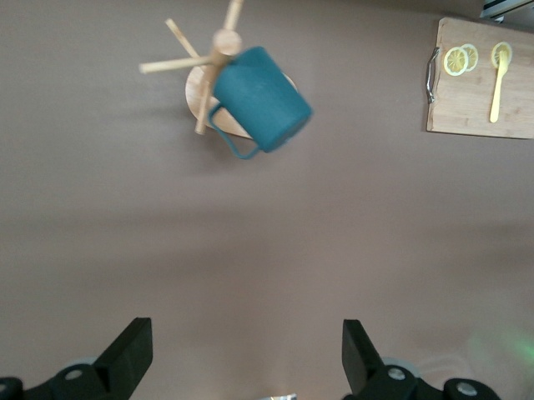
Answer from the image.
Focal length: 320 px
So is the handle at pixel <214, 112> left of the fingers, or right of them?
left
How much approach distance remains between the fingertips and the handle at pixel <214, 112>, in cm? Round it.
30 cm
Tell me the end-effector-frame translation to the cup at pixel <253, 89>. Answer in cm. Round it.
left 1 cm, up 17 cm, forward 20 cm
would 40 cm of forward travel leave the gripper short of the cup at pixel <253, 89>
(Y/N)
N
